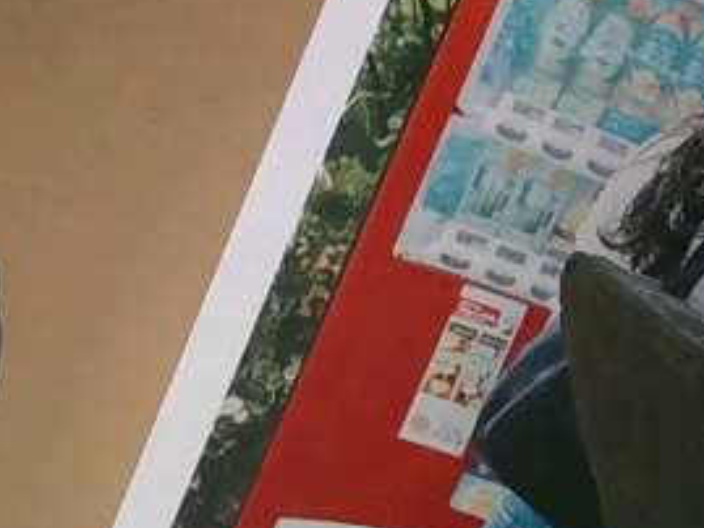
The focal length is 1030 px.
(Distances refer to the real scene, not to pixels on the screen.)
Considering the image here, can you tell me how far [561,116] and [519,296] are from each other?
0.151 ft

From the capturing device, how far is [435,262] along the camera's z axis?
0.245m

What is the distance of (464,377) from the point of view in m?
0.255

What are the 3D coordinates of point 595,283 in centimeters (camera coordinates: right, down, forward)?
(3.3, 0.2, 13.9)

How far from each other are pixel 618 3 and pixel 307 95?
0.071 meters

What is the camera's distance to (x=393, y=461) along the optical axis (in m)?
0.262

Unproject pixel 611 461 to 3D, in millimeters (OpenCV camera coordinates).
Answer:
(33, 24, 133)

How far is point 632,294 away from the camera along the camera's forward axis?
12.8 centimetres

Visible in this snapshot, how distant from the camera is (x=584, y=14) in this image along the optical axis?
0.220 metres

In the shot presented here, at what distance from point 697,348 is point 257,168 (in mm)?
125

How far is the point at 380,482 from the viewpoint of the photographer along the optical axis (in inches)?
10.35

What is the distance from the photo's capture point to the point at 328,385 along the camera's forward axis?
24.9cm

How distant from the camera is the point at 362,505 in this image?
264 mm

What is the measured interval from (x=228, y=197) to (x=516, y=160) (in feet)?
0.219

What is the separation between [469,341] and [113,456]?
88 mm

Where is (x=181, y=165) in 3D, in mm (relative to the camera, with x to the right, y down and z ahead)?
(-35, -21, 210)

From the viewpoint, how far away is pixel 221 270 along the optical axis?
0.224 meters

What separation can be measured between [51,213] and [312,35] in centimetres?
6.5
